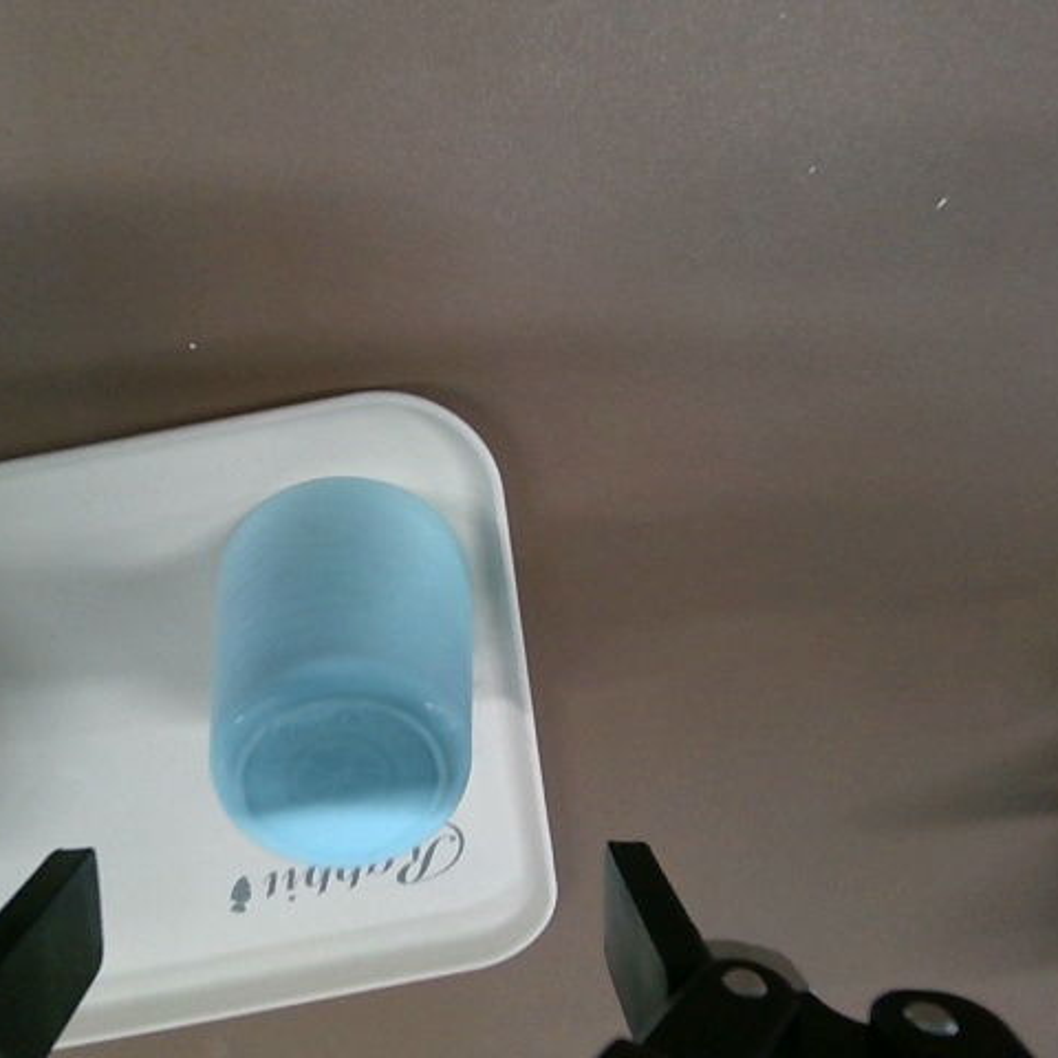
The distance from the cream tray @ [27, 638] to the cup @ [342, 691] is 13.5 centimetres.
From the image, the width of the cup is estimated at 5.8 centimetres.
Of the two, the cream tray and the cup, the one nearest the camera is the cup.
